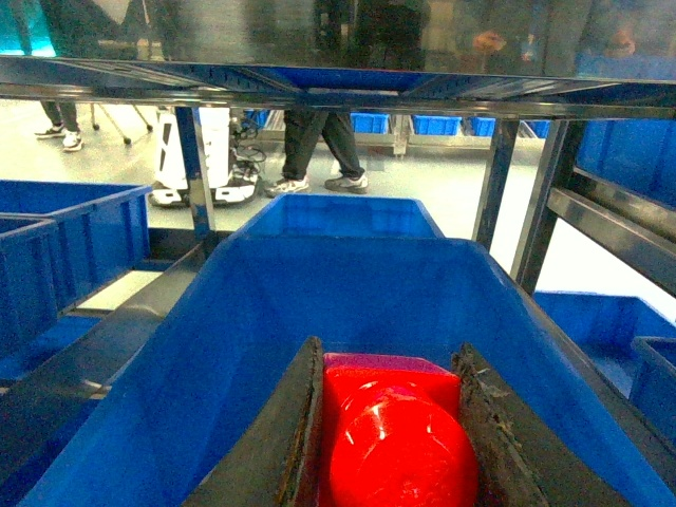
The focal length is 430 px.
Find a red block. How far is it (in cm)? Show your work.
Position in the image: (391, 438)
Endpoints: (322, 429), (463, 429)
Size in pixels = 463 − 322 = 141 px
Physical size ≈ 2.5 cm
Depth = focal length × physical size / size in pixels = 430 × 2.5 / 141 = 7.6 cm
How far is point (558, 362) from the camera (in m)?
0.317
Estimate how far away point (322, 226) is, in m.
0.993
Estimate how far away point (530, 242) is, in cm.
90.2
